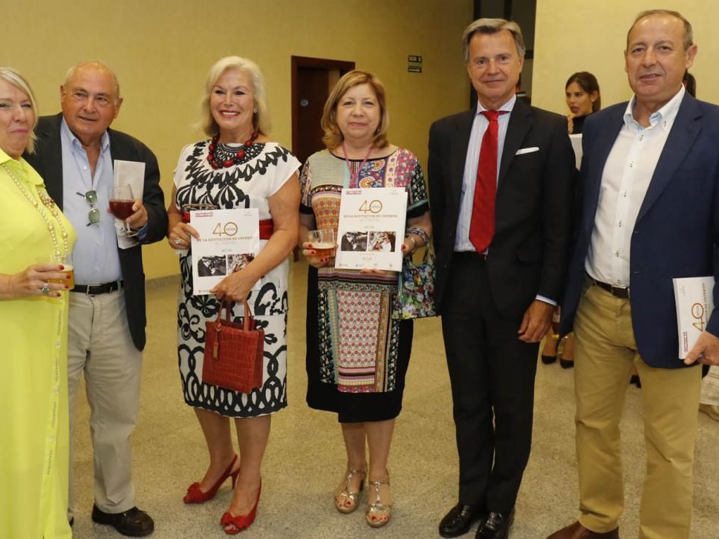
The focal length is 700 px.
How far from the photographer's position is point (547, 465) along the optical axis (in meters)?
3.41

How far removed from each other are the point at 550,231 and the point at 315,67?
7.02 metres

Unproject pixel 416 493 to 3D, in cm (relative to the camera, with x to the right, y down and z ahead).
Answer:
(25, 99, 312)

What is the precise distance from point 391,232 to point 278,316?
0.55 meters

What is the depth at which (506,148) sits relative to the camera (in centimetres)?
247

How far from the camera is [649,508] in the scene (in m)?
2.45

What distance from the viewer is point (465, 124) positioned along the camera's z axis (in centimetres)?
261

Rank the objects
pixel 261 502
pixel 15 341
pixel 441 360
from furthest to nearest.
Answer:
pixel 441 360
pixel 261 502
pixel 15 341

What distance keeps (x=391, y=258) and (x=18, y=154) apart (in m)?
1.27

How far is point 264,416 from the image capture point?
2787 mm

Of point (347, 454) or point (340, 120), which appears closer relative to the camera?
point (340, 120)

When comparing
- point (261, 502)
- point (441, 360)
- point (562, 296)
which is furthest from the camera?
point (441, 360)

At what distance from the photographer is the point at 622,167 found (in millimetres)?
2351

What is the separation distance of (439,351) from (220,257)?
2995 mm

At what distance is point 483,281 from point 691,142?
2.63ft

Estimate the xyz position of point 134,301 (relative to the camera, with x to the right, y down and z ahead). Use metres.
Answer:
(-0.83, 0.12, 2.54)

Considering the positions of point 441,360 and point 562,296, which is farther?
point 441,360

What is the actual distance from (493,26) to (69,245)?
1.62 m

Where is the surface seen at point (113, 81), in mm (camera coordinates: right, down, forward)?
(-879, -672, 2462)

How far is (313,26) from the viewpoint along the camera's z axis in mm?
8639

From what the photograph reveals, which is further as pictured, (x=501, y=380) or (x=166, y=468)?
(x=166, y=468)

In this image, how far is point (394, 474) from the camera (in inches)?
130

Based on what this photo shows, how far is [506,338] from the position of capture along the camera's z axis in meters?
2.59
